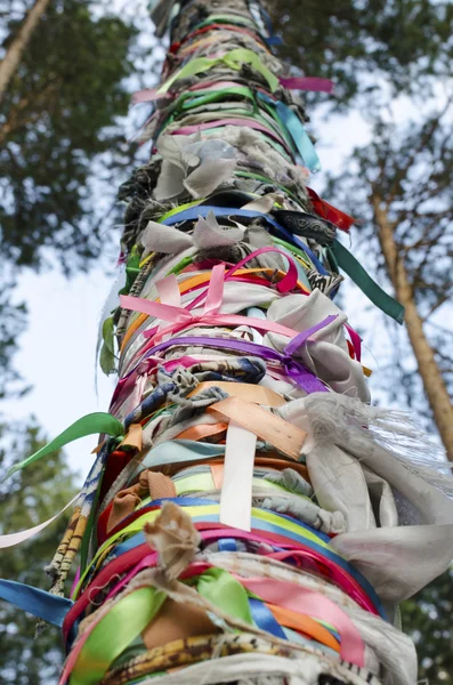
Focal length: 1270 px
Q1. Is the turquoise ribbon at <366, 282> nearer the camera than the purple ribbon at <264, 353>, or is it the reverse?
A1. purple ribbon

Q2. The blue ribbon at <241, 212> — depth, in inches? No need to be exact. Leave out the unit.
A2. 65

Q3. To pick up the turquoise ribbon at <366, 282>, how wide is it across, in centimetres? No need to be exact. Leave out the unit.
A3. 2

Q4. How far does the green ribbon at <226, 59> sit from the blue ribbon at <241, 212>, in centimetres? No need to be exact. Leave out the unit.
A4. 67

